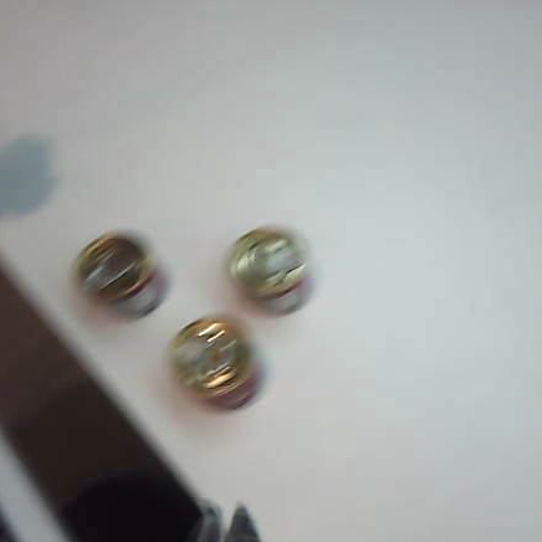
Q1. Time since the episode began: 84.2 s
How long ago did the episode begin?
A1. 84.2 seconds ago

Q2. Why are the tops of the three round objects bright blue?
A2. They aren't blue; their shiny tops look gold or brassy.

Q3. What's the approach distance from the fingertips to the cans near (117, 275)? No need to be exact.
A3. around 0.28 m

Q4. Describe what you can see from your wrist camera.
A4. Three small round objects with shiny gold-toned tops and reddish sides sit close together on a pale, whitish surface. A dark brown area runs along the lower left, with dark pointed shapes at the bottom edge that may be part of the gripper, and there is a blurry grey-blue patch at the left. The whole picture is somewhat blurred.

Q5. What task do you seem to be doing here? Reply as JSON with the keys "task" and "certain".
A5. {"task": "possibly moving toward small round metallic-topped objects to pick them up", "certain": false}

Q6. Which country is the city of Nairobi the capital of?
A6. Kenya

